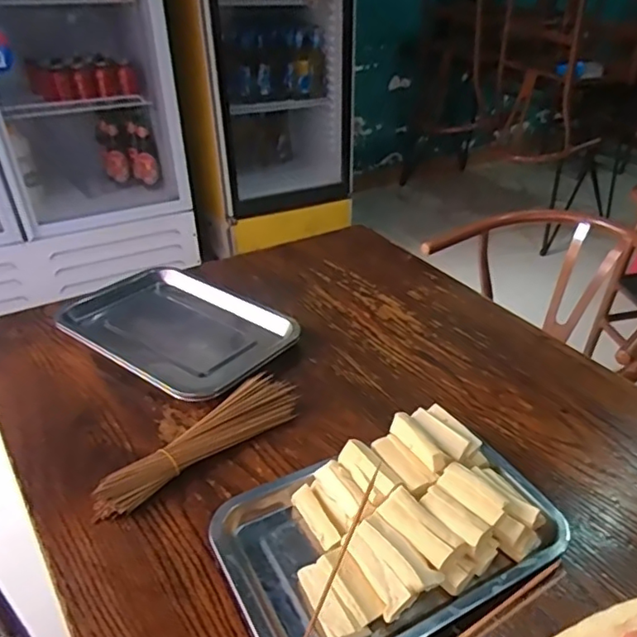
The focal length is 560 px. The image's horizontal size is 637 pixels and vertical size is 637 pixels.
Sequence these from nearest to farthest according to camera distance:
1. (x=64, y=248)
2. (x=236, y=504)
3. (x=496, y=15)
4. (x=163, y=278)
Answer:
(x=236, y=504) → (x=163, y=278) → (x=64, y=248) → (x=496, y=15)

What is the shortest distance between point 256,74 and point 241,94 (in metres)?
0.09

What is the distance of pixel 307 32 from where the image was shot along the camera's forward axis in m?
2.32

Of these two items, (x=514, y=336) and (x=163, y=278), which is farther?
(x=163, y=278)

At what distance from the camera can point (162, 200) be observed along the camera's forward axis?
2117 mm

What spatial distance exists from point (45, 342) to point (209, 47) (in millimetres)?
1732

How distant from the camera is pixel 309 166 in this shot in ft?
7.69

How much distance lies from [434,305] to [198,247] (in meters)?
1.52

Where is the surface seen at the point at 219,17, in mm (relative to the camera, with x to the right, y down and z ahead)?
(-337, -1047, 2185)

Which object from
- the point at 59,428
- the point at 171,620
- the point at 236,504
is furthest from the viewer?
the point at 59,428

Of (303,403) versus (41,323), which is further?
(41,323)

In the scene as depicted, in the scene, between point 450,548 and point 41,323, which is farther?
point 41,323

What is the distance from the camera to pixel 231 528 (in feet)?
1.70

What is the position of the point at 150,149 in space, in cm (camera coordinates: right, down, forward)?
(-61.0, -60.6, 223.0)

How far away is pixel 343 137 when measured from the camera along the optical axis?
7.696ft

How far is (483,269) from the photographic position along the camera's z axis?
137.6 centimetres

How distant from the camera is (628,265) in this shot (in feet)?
5.16

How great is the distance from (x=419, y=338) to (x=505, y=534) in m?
0.37

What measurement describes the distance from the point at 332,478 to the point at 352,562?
0.304 feet

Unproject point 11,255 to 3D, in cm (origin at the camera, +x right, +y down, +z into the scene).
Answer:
(-95.5, -18.2, 188.6)

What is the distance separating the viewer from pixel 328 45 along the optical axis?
2233mm

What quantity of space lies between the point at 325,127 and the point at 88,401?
6.085 ft

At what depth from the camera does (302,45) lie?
7.695 ft
